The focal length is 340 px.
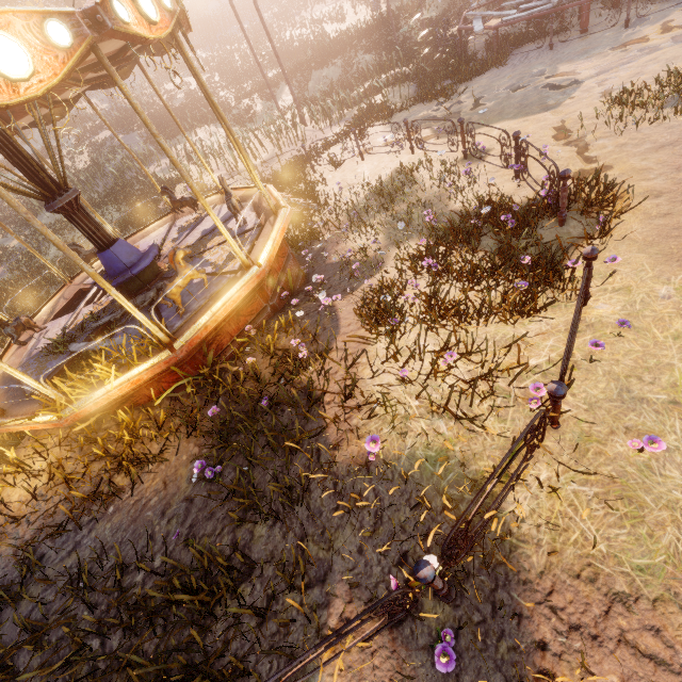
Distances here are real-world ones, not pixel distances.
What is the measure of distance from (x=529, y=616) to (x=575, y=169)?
7489 millimetres

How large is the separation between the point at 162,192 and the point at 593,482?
1122 cm

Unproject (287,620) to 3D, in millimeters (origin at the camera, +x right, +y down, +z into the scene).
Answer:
(-497, 2583, 3148)

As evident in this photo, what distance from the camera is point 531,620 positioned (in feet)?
10.3

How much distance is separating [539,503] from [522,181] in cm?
642

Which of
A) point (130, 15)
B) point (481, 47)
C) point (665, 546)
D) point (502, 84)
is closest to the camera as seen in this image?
point (665, 546)

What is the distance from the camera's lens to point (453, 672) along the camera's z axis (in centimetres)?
313

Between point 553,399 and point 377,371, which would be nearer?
point 553,399

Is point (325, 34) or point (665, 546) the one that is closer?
point (665, 546)

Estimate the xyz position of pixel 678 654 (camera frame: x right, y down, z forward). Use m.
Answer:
(2.62, 2.43, 2.64)

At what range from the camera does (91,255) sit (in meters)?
9.59

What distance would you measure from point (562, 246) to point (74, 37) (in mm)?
6760

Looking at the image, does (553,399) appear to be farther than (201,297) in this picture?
No

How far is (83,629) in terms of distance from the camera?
3.82 metres

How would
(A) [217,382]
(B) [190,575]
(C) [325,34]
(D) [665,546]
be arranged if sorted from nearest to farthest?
(D) [665,546] → (B) [190,575] → (A) [217,382] → (C) [325,34]

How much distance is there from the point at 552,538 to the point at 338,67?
90.0 ft

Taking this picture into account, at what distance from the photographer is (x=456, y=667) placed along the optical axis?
315 centimetres

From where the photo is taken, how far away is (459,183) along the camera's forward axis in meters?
8.10

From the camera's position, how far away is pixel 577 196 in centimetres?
618

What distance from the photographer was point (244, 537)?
3926 mm

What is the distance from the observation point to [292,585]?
3391 millimetres

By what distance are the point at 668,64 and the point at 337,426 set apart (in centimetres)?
1136

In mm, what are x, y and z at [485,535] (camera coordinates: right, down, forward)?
(1477, 1989, 3488)
